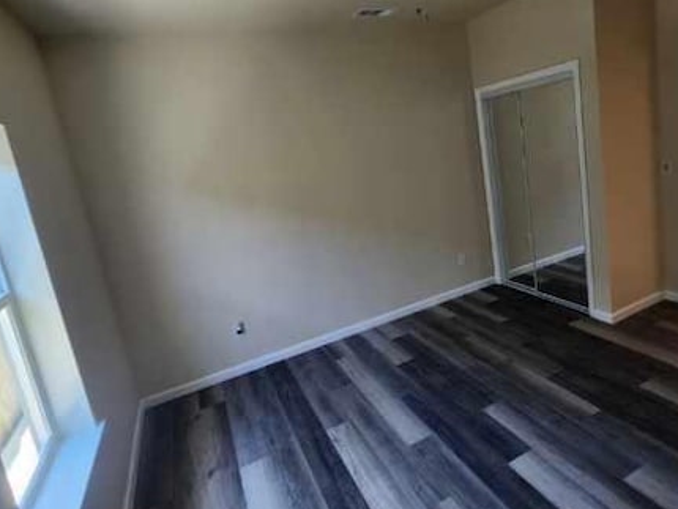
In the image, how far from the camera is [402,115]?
3754 millimetres

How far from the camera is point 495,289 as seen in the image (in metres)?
4.34

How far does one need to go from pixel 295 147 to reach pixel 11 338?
220 centimetres

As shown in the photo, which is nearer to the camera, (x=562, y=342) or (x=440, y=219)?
(x=562, y=342)

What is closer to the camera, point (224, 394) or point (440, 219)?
point (224, 394)

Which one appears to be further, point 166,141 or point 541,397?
point 166,141

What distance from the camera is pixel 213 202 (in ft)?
10.8

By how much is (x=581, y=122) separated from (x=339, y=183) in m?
1.97

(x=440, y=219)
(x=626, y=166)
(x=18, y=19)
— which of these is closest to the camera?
(x=18, y=19)

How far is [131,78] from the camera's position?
9.69ft

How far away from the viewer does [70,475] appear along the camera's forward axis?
1.94m

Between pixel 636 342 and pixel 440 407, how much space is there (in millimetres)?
1512

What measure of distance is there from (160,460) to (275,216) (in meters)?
1.81

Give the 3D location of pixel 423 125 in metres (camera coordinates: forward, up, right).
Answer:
(3.85, 1.24, 0.81)

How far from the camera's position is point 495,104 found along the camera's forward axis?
12.8ft

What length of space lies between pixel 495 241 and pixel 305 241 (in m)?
2.06

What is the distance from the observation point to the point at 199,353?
3.47 m

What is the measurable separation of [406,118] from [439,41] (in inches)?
32.3

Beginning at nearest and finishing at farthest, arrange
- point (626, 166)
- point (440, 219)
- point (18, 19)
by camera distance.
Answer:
1. point (18, 19)
2. point (626, 166)
3. point (440, 219)

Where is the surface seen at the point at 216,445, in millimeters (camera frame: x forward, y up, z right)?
(2821, -1173, -750)

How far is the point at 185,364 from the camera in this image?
3447 mm

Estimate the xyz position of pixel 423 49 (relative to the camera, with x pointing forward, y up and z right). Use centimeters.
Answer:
(372, 192, 79)

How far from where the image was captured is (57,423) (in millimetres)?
2194
